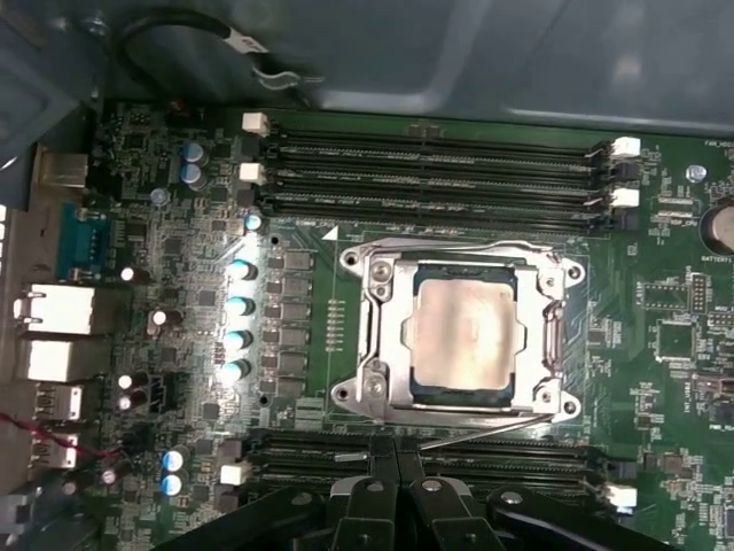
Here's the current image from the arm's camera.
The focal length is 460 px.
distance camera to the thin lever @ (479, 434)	185 mm
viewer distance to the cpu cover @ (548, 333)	184 mm
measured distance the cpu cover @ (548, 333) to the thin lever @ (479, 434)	50 mm
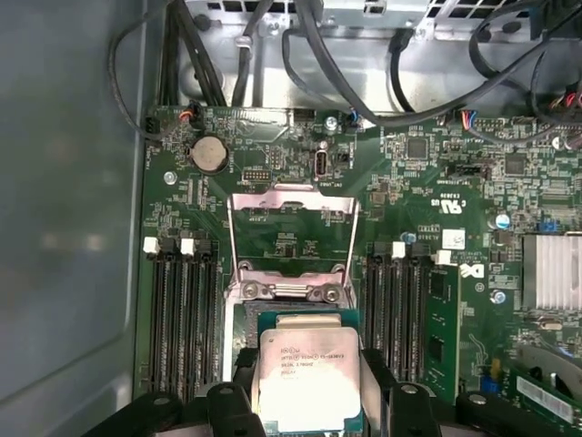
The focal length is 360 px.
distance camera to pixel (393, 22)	142 mm
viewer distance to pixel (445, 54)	230 mm
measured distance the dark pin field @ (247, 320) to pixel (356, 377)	76 mm
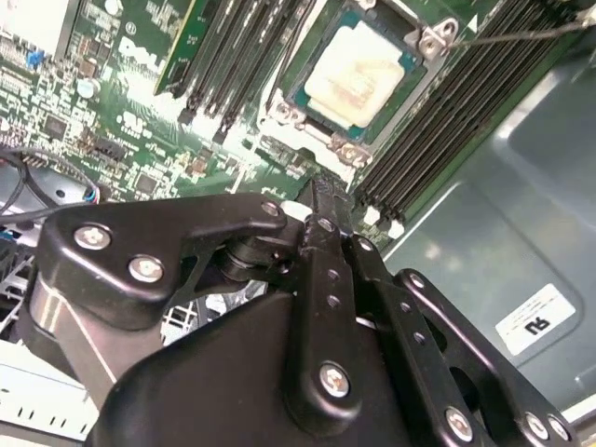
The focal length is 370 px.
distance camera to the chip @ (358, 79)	195 mm
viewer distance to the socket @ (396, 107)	212 mm
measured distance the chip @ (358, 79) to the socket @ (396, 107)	31 mm
